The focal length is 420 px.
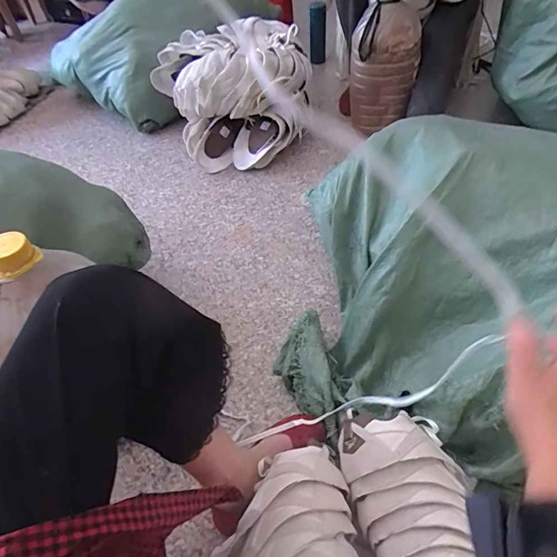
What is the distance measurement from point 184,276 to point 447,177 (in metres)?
0.621

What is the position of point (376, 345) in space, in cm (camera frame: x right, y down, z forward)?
(17.2, 11.7, 73.9)

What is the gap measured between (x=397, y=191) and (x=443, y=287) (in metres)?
0.178

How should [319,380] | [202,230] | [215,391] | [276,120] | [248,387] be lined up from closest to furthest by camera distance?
[215,391], [319,380], [248,387], [202,230], [276,120]

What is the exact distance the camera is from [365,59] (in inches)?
45.55

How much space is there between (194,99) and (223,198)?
0.987 ft

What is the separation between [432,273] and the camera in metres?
0.683

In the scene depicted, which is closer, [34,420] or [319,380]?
[34,420]

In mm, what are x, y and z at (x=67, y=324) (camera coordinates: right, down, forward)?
(-216, 47, 430)

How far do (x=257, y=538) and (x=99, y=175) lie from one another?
3.693 feet

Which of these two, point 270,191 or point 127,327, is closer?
point 127,327

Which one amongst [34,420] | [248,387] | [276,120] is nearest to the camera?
[34,420]

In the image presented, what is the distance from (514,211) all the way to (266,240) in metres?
0.591

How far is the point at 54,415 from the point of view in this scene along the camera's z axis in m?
0.439

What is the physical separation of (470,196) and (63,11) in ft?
7.306

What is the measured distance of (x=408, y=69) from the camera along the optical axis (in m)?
1.174

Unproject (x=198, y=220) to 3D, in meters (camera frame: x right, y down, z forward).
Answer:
(-0.215, -0.156, 1.138)

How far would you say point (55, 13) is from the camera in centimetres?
209.6

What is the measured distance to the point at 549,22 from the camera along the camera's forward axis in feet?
3.417

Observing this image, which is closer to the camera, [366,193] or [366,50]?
[366,193]

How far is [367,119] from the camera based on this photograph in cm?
129.7

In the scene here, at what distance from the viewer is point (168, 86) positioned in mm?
1330

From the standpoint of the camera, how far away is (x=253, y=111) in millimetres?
1225
